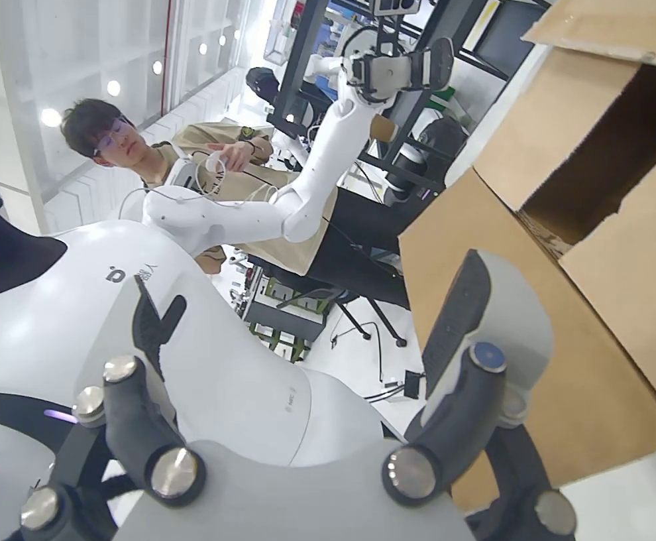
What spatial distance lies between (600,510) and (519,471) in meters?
0.318

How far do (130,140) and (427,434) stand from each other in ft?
3.878

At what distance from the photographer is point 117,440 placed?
0.067 metres

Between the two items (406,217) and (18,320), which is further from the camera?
(406,217)

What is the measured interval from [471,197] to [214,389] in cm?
37.2

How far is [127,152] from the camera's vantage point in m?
0.952

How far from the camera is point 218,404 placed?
1.357ft

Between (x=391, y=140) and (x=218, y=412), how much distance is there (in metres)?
0.760

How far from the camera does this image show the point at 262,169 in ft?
3.383

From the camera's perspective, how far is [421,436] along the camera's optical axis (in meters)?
0.068

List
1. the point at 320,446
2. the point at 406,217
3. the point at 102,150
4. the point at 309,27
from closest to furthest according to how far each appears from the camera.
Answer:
1. the point at 320,446
2. the point at 309,27
3. the point at 102,150
4. the point at 406,217

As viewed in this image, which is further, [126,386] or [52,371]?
[52,371]

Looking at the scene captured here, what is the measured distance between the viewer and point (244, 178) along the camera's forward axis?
1000 mm

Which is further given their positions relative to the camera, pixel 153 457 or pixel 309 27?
pixel 309 27

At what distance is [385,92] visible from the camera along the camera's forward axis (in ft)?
1.447

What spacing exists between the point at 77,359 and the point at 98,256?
0.122 m

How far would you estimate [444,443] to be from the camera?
0.215 feet

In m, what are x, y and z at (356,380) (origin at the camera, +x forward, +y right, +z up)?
(2.275, 0.185, -0.762)

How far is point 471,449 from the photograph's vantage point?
66 mm

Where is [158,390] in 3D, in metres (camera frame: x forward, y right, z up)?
(0.081, -0.043, -0.031)

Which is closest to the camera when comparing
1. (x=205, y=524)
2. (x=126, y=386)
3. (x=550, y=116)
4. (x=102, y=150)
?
(x=205, y=524)

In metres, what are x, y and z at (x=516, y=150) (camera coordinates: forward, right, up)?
(0.255, 0.153, 0.095)

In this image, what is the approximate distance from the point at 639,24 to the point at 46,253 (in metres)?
0.561
